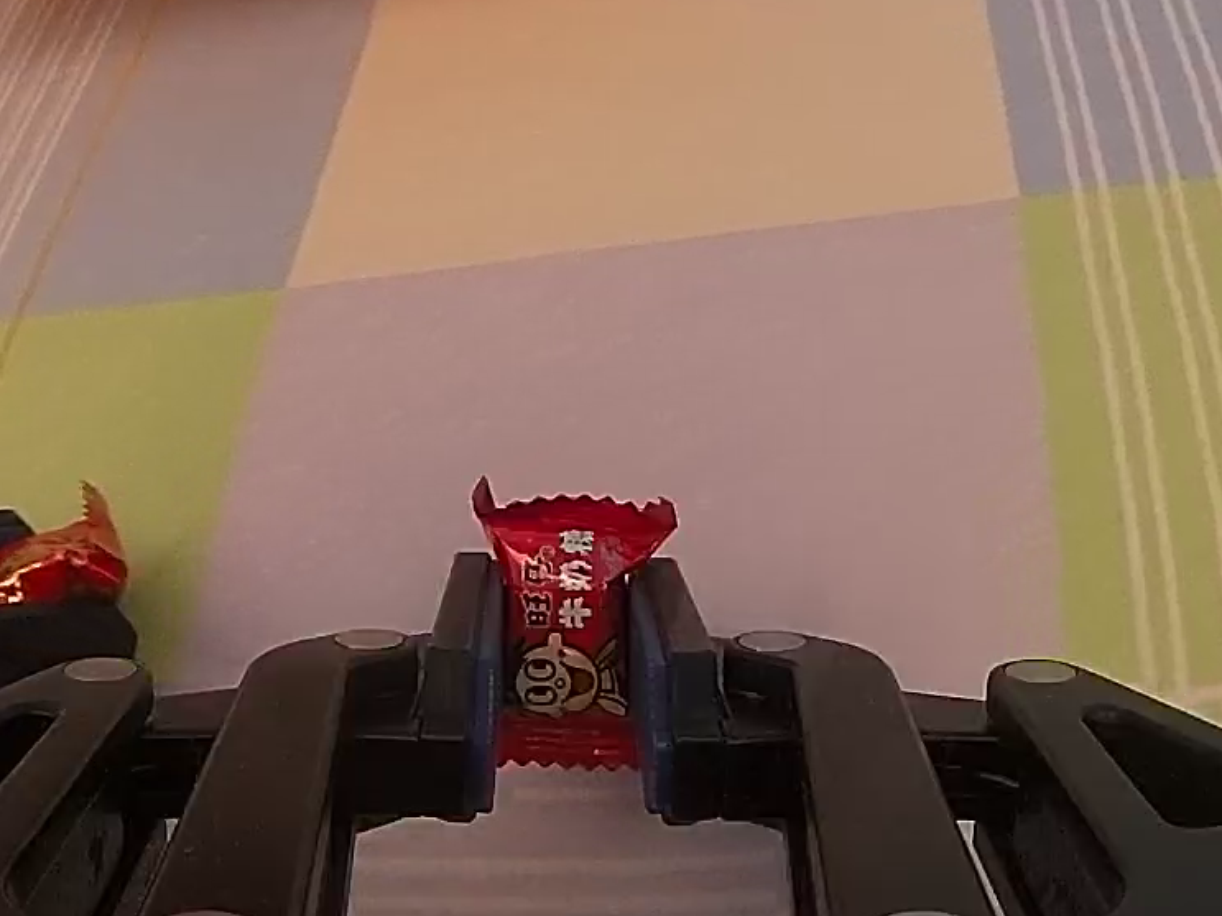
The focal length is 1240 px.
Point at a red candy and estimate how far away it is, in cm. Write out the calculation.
Position in the image: (569, 548)
Edge pixels: (546, 763), (576, 495)
Apparent span = sqrt((576 - 546)^2 + (763 - 495)^2) = 270 px
Physical span: about 3.2 cm
Depth = focal length * physical span / apparent span = 1240 * 3.2 / 270 = 14.7 cm
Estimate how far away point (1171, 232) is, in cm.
20.4
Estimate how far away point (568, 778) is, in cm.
17.4
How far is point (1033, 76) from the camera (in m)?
0.235
